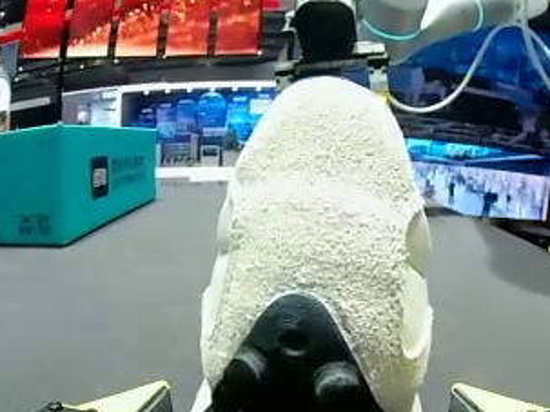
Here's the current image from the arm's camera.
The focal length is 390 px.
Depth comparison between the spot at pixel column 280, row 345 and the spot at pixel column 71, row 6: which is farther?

The spot at pixel column 71, row 6.

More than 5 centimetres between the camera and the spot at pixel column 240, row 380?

Yep.

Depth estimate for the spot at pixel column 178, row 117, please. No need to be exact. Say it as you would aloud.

Five hundred sixty-three centimetres.

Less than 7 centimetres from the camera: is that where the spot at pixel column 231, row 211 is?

Nope.

